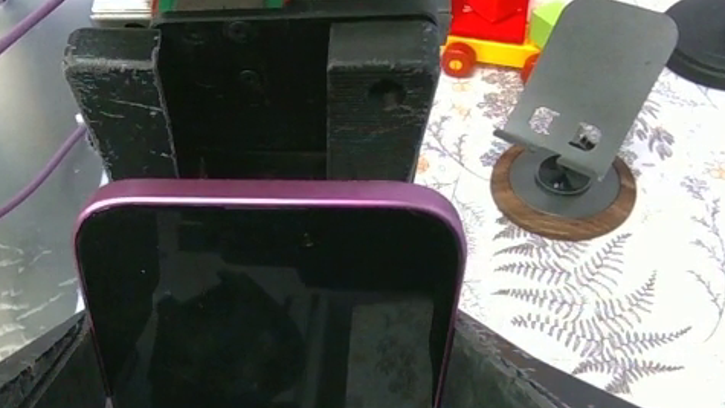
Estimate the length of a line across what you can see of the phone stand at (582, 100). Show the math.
Actual size: about 14.6 cm
Edges: (548, 235), (608, 0)
Apparent size = sqrt((608 - 548)^2 + (235 - 0)^2) = 243 px
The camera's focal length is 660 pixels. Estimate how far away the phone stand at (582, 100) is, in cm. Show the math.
Distance = focal length * actual size / apparent size = 660 * 14.6 / 243 = 39.7 cm
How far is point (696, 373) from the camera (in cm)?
36.2
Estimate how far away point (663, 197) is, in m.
0.437
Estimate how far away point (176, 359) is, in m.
0.129
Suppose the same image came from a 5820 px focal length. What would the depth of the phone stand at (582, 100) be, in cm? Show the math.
Distance = focal length * actual size / apparent size = 5820 * 14.6 / 243 = 349.7 cm
